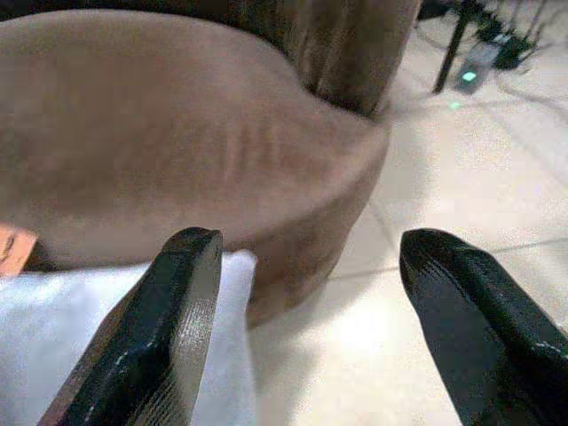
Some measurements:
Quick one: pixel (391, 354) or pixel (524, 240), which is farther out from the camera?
pixel (524, 240)
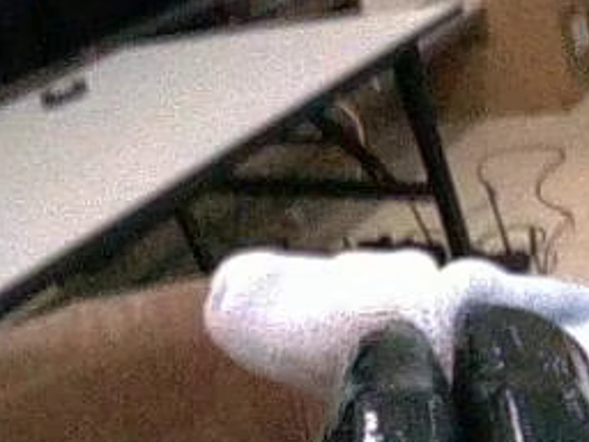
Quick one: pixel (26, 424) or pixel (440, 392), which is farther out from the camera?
pixel (26, 424)
